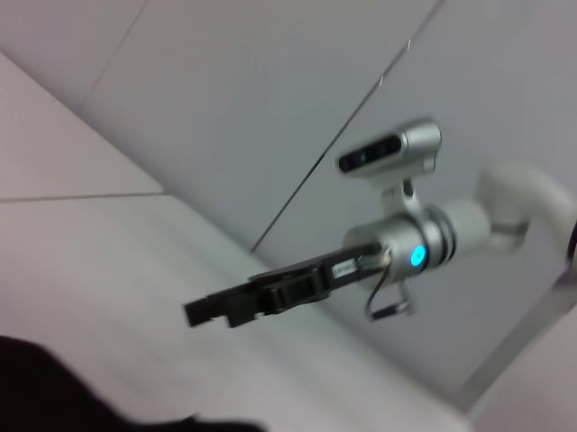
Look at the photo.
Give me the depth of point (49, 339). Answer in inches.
16.0
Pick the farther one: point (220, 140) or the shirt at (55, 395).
point (220, 140)
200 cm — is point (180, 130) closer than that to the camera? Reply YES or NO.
YES
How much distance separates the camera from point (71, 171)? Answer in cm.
69.9
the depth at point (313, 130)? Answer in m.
0.834
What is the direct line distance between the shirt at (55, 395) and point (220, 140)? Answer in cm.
57.2
